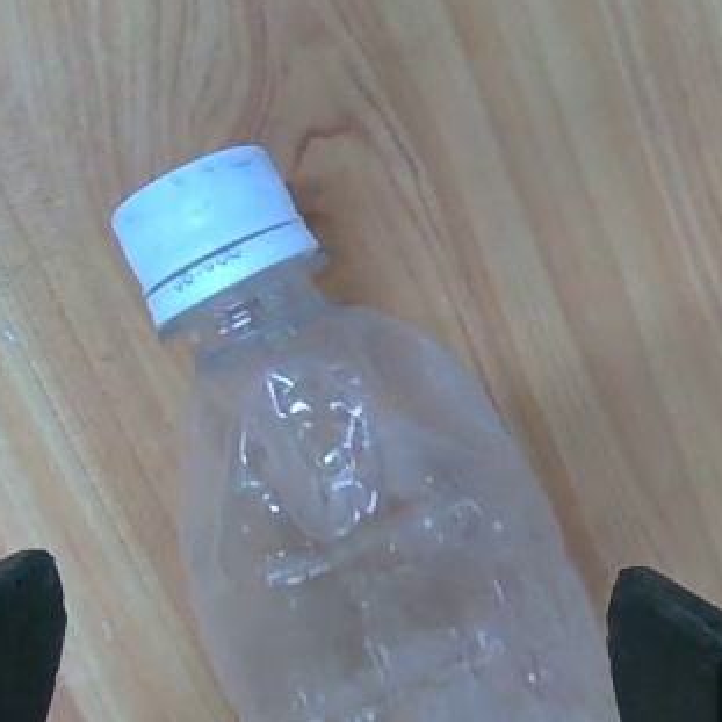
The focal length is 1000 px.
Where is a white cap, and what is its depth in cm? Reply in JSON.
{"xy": [205, 226], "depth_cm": 15.9}
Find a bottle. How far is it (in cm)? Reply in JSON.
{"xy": [398, 621], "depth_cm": 16.1}
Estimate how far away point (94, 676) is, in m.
0.21
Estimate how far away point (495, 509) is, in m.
0.17
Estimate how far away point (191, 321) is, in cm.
16.6
